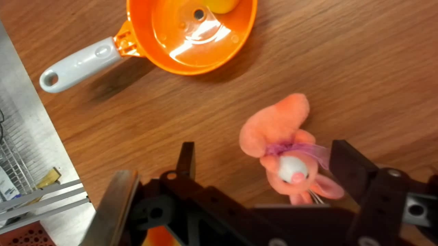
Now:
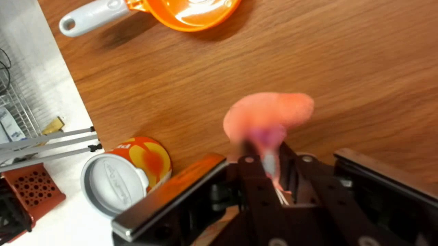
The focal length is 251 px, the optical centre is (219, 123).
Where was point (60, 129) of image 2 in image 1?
[56, 180]
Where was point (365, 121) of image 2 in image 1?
[418, 160]
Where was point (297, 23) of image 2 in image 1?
[319, 53]
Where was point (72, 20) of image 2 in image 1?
[55, 74]
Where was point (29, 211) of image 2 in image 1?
out of view
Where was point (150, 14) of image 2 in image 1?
[145, 59]
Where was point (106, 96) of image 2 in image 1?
[100, 154]
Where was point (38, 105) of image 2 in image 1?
[33, 157]
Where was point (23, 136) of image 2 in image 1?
[17, 192]
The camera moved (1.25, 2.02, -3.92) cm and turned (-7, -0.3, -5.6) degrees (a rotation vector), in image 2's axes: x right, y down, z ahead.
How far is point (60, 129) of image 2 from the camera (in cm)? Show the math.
Same point in image 1: (56, 180)
Lens distortion: small
Without the rotation = (56, 180) rotated by (7, 0.3, 5.6) degrees = (57, 133)
Parallax in y = 133 - 129 = 4 px, too small to triangulate
Estimated depth ~ 125.6 cm
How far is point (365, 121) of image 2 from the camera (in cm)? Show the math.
Same point in image 1: (418, 160)
Lens distortion: small
Without the rotation = (418, 160) rotated by (7, 0.3, 5.6) degrees = (414, 148)
Parallax in x = 414 - 365 = 49 px
Pixels from centre = 414 - 219 = 195 px
Depth = (focal length * move right - pixels from centre * move ahead) / parallax = (251 * 1.25 - 195 * (-3.92)) / 49 = (313.75 - (-764.4)) / 49 = 1078.15 / 49 = 22.0 cm
